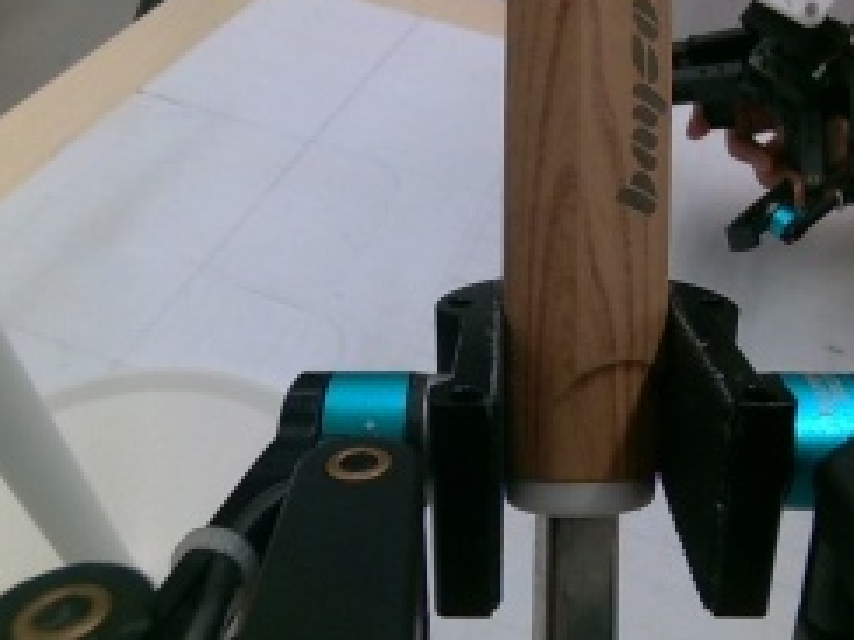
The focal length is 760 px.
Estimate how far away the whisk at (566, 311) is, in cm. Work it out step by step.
Real size ≈ 2.0 cm
Edges: (505, 311), (666, 311)
Size in the image = 666 - 505 = 161 px
Distance = focal length · real size / size in the image = 760 · 2.0 / 161 = 9.4 cm
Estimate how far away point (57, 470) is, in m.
0.227
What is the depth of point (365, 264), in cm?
44.5
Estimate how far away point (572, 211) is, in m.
0.092
